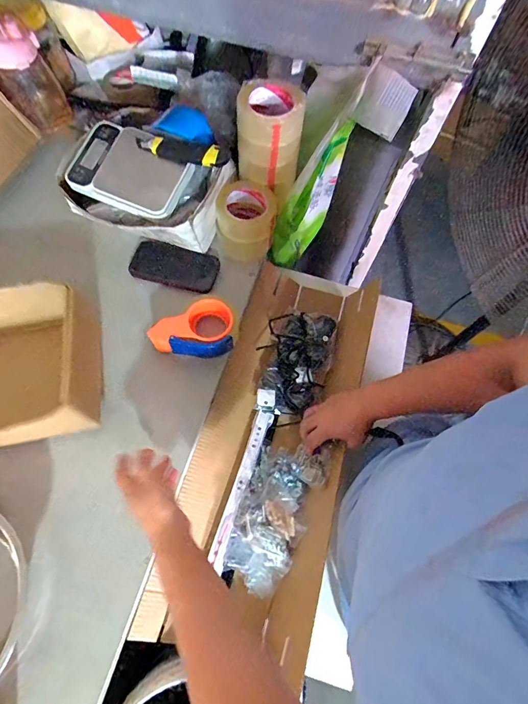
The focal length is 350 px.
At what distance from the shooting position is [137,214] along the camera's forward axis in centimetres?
64.5

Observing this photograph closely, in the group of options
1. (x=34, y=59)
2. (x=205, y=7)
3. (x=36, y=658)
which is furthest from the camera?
(x=34, y=59)

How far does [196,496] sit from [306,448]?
201mm

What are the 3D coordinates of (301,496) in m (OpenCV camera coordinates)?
(0.063, 0.245, 0.598)

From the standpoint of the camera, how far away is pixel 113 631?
0.470 meters

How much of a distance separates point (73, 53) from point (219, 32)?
1.741ft

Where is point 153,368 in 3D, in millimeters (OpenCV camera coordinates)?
(-191, 29, 616)

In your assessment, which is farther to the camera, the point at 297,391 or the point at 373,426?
the point at 297,391

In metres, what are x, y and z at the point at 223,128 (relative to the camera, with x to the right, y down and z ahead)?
(-0.097, -0.533, 0.847)

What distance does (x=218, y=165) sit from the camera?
64.8cm

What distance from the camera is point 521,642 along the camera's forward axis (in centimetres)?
19.2

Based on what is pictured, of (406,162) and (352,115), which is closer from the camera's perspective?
(352,115)

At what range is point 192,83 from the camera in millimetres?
790

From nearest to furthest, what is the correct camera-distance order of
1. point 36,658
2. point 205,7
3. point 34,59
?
point 36,658 → point 205,7 → point 34,59

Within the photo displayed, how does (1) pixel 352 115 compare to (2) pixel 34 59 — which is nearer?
(1) pixel 352 115

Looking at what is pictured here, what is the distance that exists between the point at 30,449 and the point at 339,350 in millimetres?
572

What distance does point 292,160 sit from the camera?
2.132 feet

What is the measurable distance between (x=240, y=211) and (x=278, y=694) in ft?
2.324

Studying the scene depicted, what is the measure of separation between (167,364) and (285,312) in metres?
0.272

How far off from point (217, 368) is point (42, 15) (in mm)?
915

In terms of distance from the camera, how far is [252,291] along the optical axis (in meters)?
0.719

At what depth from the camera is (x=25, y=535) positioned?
1.701 feet

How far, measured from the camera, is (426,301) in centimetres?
125.2
